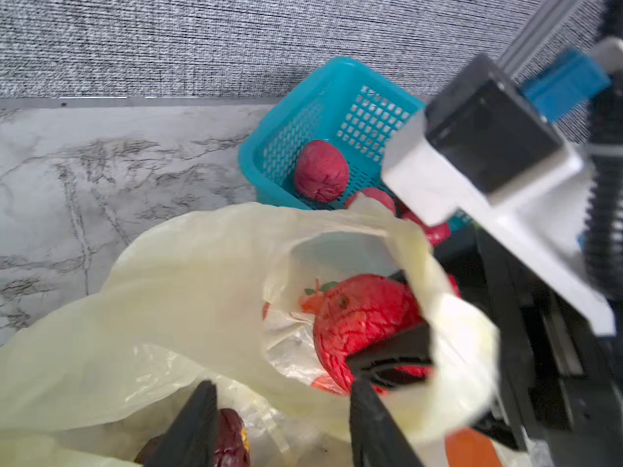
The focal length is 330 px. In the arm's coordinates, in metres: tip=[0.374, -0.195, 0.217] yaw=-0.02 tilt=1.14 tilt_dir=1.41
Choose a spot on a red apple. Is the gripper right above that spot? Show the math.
Red apple: pixel (362, 321)
Spot straight below the gripper: (200, 445)
Error right in the picture ≈ 0.050 m
Error up in the picture ≈ 0.037 m
Picture right, in the arm's axes = (cos(yaw), sin(yaw)) = (cos(-0.02), sin(-0.02)) = (1.000, -0.020)
Picture up, in the arm's axes = (-sin(yaw), cos(yaw)) = (0.020, 1.000)
Move = error right * picture right + error up * picture up = 0.050 * (1.000, -0.020) + 0.037 * (0.020, 1.000) = (0.051, 0.036) m
New position = tip + move = (0.374, -0.195) + (0.051, 0.036) = (0.425, -0.159) m
Length of the move = sqrt(0.051^2 + 0.036^2) = 0.062 m
Lined up (within 0.02 m)? 0.062 >= 0.02, so no
